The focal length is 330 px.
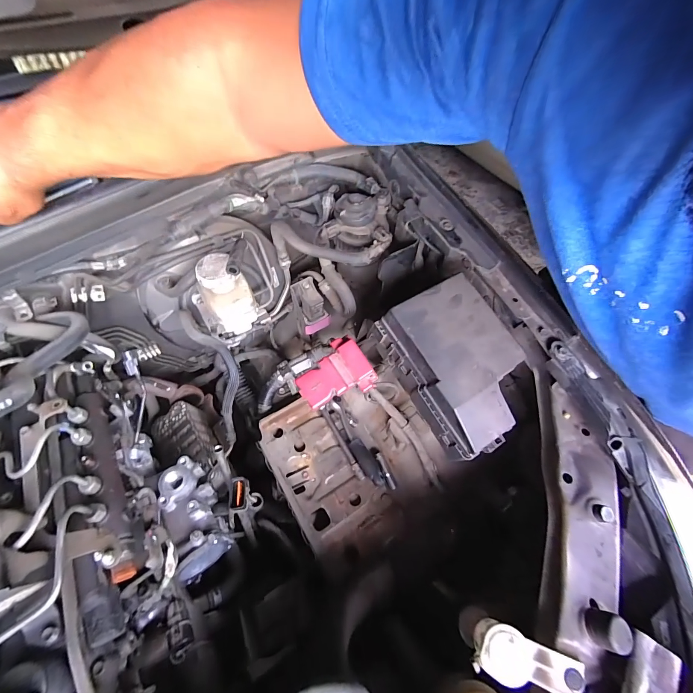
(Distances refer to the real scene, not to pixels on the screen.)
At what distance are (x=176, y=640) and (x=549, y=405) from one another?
520 millimetres

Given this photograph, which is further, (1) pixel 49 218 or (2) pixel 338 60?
(1) pixel 49 218

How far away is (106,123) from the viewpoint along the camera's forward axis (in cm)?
24.8

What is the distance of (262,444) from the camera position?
0.604 meters

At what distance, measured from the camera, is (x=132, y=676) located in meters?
0.340

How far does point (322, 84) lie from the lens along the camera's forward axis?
0.202 metres

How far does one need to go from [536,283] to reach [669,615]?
36.8 centimetres

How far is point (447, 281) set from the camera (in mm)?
476

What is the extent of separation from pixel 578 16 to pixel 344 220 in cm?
42.3

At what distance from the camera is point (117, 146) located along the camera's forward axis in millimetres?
262

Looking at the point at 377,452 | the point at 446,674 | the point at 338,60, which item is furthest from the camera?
the point at 377,452

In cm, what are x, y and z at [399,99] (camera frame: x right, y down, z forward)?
(3.1, -14.6, 19.7)

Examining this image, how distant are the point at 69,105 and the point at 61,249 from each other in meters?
0.229

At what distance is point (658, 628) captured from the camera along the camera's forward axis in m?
0.317

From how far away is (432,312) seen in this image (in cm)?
45.3

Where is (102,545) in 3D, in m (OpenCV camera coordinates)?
(-0.242, 0.197, 0.330)

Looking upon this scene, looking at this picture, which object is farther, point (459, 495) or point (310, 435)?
point (310, 435)

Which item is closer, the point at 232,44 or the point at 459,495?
the point at 232,44

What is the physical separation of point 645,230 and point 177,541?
0.582 metres

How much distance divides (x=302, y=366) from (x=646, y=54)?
0.567 meters

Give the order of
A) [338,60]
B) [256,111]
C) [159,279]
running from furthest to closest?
1. [159,279]
2. [256,111]
3. [338,60]

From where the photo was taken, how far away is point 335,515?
1.805 ft

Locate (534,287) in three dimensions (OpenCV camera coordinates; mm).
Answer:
(246, -77, 437)
